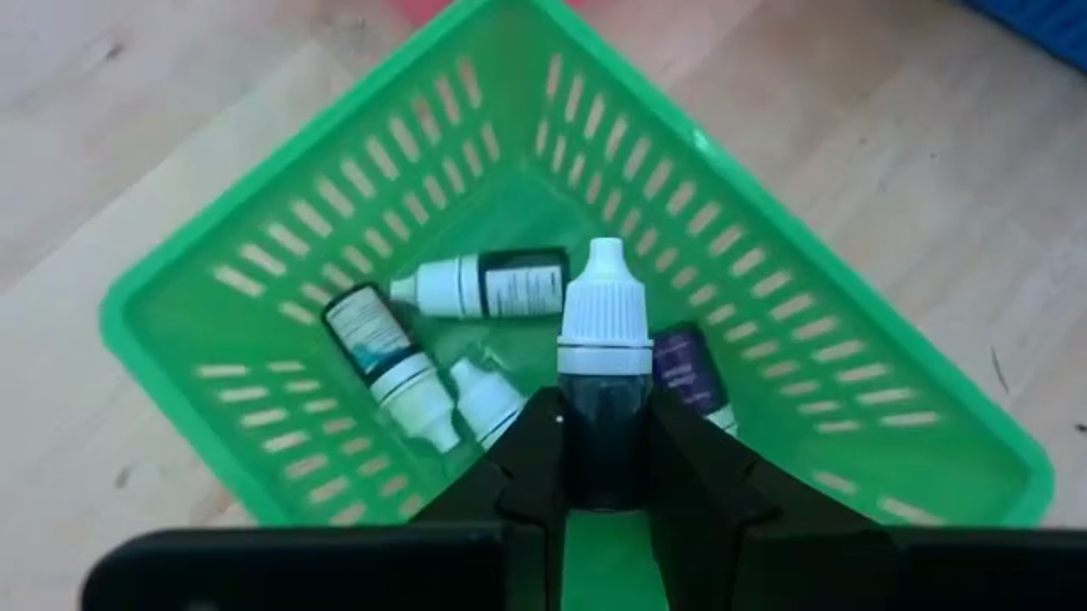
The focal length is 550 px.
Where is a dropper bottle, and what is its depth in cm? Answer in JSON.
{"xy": [605, 347], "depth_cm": 9.5}
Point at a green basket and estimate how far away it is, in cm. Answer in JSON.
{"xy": [503, 143], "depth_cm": 15.9}
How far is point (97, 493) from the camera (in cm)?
15.3
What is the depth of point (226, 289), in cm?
11.9
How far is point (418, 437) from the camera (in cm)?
14.3
